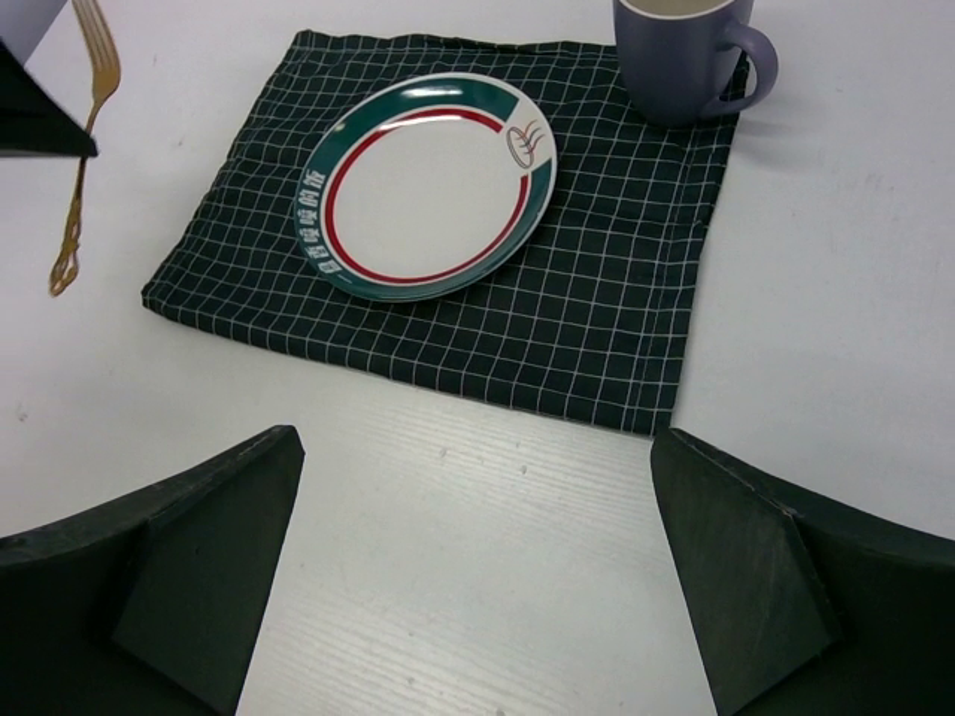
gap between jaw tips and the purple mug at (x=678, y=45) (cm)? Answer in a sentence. Measured at the fingertips, my distance to the purple mug at (x=678, y=45) is 30.1 cm.
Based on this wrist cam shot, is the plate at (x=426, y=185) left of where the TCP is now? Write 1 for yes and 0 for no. 1
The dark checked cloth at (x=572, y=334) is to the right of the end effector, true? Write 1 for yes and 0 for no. 1
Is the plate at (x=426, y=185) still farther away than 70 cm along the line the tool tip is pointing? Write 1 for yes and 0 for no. 0
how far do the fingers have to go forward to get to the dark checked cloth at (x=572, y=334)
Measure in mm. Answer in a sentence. The forward offset of the dark checked cloth at (x=572, y=334) from the gripper's fingertips along the gripper's pointing direction is 174 mm.
